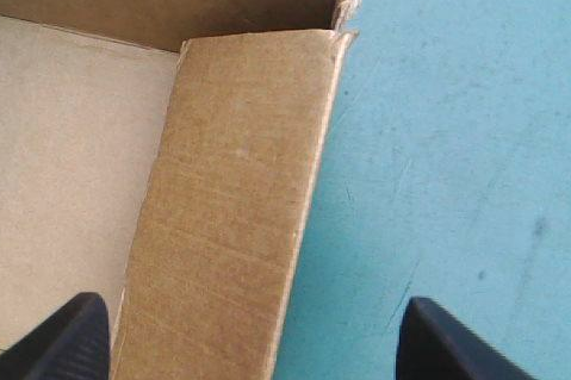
1. What's the fingertip-to-target distance if the target is the box at (117,95) in inches?
From the end effector fingertips to the box at (117,95) it is 8.4 inches.
